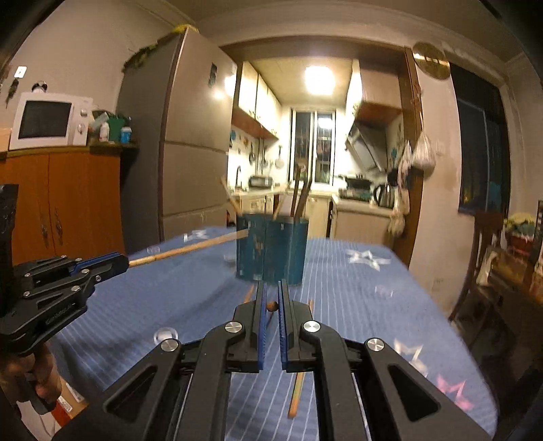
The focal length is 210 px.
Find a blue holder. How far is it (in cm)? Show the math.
Pixel: (270, 254)
Edge pixels: (236, 245), (305, 252)
Size in pixels = sqrt((305 - 236)^2 + (252 - 245)^2) = 69 px
Physical size ≈ 14.0 cm
Depth = focal length * physical size / size in pixels = 210 * 14.0 / 69 = 42.6 cm
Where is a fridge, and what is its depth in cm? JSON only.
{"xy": [176, 98], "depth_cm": 76.8}
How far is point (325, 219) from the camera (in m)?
2.975
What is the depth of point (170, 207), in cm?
90.6
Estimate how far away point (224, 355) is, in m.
0.061
